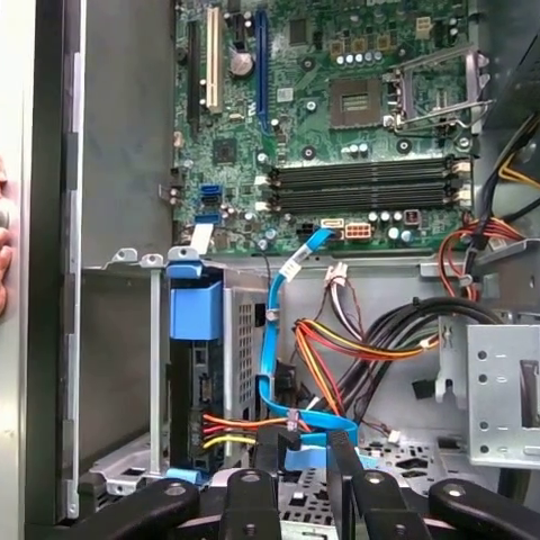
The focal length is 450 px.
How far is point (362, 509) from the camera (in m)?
0.097
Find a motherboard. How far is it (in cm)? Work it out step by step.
Location: (327, 113)
Opposite edges: (176, 127), (470, 127)
Size in pixels = 470 - 176 = 294 px
Actual size ~ 24.4 cm
Distance from the camera = focal length * actual size / size in pixels = 450 * 24.4 / 294 = 37.3 cm
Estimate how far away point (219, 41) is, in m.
0.376
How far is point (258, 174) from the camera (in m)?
0.375
